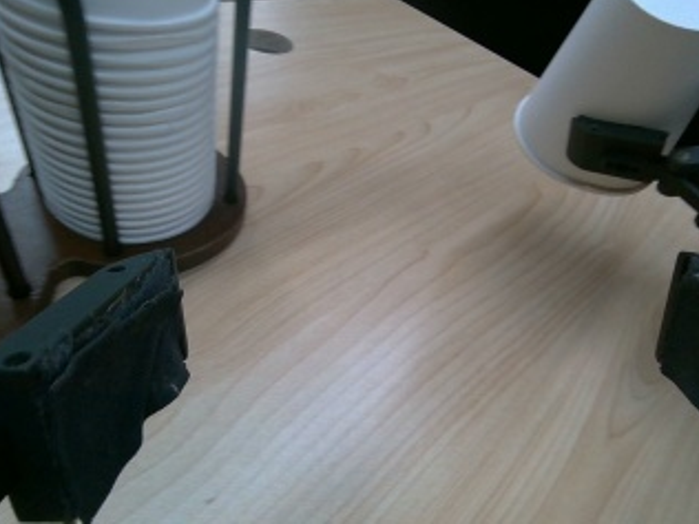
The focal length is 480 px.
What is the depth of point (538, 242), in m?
0.313
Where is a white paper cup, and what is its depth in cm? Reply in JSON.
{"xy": [642, 54], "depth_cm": 19.2}
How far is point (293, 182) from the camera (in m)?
0.294
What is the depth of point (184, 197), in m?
0.215
